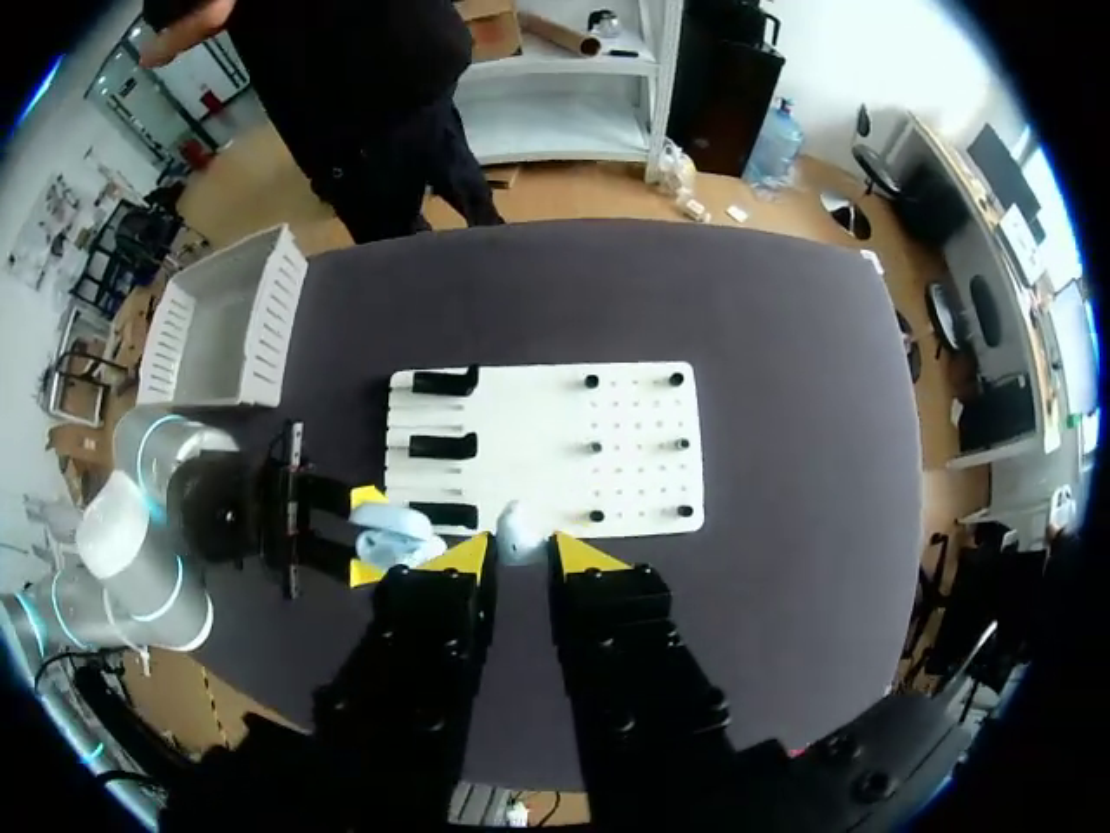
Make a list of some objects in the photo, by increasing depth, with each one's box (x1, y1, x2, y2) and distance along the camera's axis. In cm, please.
- black plastic clip: [409, 502, 479, 529], 28.7 cm
- black plastic clip: [409, 432, 479, 460], 31.0 cm
- white pegboard: [385, 363, 704, 538], 32.1 cm
- black plastic clip: [413, 364, 479, 397], 32.4 cm
- blue water jug: [742, 97, 805, 189], 111.3 cm
- white metal shelf: [458, 94, 650, 165], 123.9 cm

